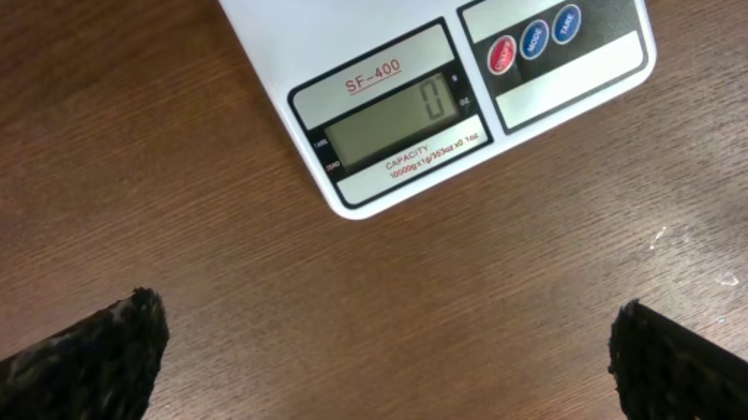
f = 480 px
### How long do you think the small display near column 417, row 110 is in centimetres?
About 5.1 centimeters.

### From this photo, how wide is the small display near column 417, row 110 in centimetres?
About 1.8 centimeters.

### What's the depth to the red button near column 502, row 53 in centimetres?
About 18.9 centimeters.

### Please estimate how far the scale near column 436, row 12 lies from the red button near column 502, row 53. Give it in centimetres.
About 3.1 centimeters.

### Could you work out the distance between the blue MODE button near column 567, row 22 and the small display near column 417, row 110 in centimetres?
About 6.9 centimeters.

